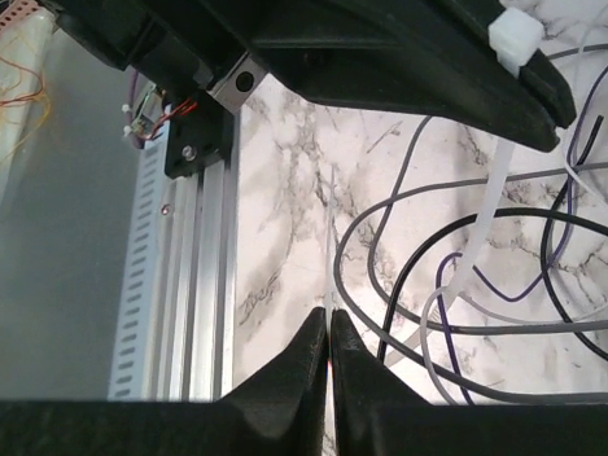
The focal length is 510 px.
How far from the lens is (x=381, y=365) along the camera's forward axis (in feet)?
0.323

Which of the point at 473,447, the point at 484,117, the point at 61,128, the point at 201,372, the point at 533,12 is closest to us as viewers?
the point at 473,447

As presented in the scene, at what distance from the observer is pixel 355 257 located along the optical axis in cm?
29.7

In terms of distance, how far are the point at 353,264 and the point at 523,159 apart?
109 mm

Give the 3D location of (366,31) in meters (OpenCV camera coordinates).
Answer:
(0.013, -0.041, 0.108)

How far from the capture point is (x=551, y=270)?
22.8cm

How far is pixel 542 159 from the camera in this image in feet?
0.830

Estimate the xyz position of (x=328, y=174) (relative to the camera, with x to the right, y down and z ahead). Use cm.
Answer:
(1.7, -3.5, 33.7)

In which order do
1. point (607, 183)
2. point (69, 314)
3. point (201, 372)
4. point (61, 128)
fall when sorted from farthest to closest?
point (61, 128), point (69, 314), point (201, 372), point (607, 183)

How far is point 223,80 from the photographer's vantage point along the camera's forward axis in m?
0.153

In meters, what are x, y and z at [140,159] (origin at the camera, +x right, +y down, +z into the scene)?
(-0.152, -0.063, 0.492)

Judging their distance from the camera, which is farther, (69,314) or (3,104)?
(3,104)

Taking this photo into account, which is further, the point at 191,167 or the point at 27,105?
the point at 27,105

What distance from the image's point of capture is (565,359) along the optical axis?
20.9 cm

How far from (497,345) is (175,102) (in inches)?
13.60

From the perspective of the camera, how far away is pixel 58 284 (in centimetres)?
49.2

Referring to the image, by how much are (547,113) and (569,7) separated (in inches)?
9.13

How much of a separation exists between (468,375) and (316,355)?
0.500ft

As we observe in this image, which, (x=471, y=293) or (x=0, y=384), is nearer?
(x=471, y=293)

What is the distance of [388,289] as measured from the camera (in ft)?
0.903

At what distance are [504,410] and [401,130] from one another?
29.7 cm

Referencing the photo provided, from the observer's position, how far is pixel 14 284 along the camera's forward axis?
1.795ft

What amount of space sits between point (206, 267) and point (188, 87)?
0.169 metres
